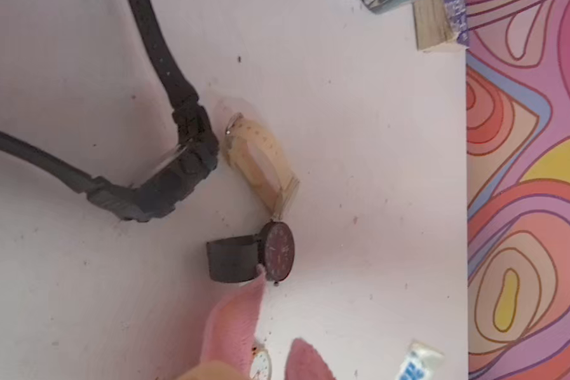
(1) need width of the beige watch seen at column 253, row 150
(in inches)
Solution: The beige watch seen at column 253, row 150 is roughly 1.3in across.
